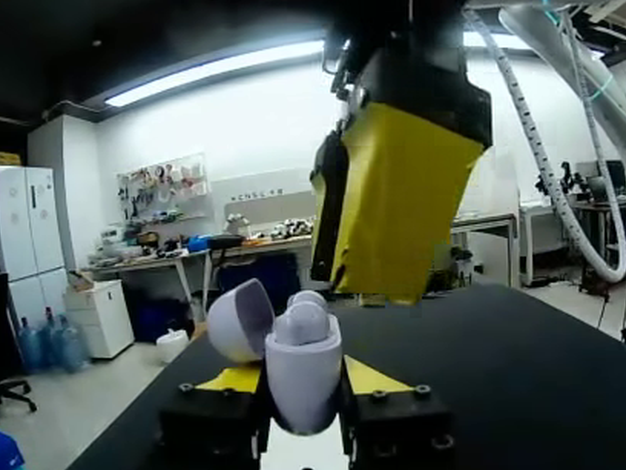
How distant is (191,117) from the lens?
3187 millimetres

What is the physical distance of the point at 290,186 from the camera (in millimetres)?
3132

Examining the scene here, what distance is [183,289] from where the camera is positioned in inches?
118.27

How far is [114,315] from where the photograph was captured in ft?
7.68

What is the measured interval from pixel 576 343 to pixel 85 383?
8.893ft

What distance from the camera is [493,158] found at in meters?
2.76

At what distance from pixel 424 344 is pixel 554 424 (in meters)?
0.26

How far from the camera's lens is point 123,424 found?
0.31 m

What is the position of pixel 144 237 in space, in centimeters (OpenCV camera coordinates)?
(-182.5, 2.2, 319.3)

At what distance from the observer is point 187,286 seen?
272.6cm

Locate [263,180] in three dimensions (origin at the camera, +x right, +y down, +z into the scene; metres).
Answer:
(-0.492, -0.539, 3.151)

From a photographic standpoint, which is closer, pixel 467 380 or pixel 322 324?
pixel 322 324

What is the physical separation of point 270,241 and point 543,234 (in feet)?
9.76

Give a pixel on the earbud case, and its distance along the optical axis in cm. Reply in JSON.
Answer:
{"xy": [299, 346], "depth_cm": 9.2}

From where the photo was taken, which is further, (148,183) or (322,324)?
(148,183)

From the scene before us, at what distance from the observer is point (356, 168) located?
0.06m

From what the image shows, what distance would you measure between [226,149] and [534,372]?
326.3 centimetres

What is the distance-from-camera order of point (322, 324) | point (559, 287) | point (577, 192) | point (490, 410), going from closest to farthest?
point (322, 324) → point (490, 410) → point (559, 287) → point (577, 192)
